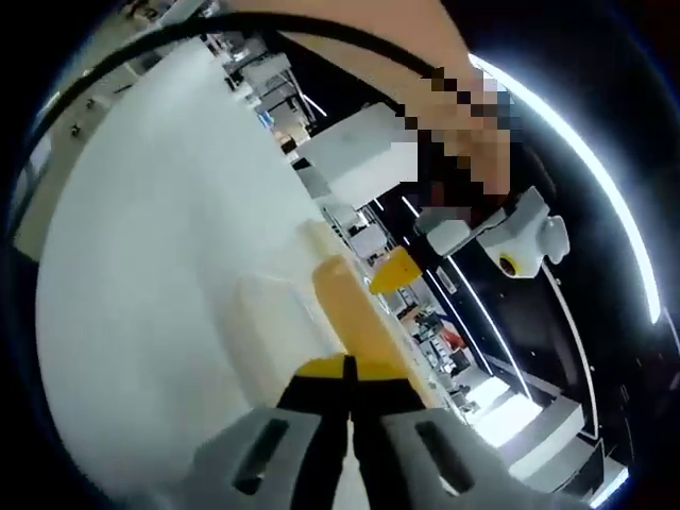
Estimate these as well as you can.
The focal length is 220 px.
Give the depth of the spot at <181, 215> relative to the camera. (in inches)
Maybe 6 in.
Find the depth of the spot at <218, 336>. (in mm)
Around 128 mm.
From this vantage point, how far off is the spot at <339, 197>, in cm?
Estimated at 331 cm.
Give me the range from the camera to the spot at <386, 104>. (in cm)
Approximately 322 cm.
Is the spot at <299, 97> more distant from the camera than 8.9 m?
No.
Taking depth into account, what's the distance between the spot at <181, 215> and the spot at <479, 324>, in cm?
I get 591 cm.
